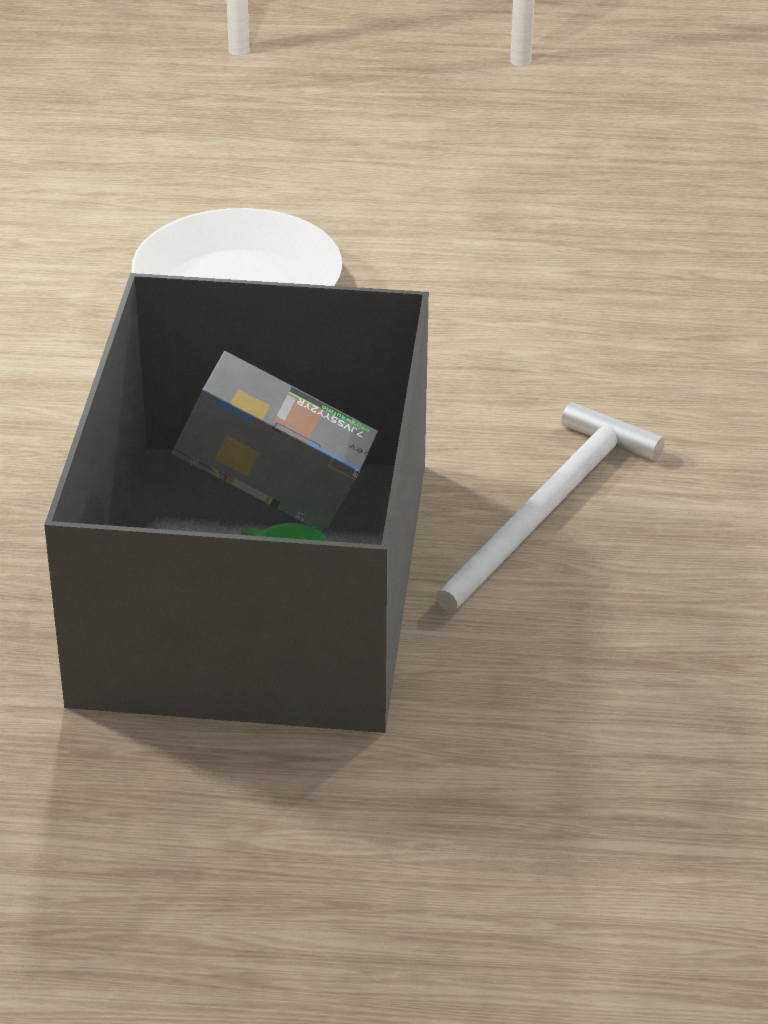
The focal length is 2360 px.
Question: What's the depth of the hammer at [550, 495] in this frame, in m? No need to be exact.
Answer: ~2.4 m

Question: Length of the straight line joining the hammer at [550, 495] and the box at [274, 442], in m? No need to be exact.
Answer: ~0.3 m

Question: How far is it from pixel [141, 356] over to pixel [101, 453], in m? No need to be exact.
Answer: ~0.2 m

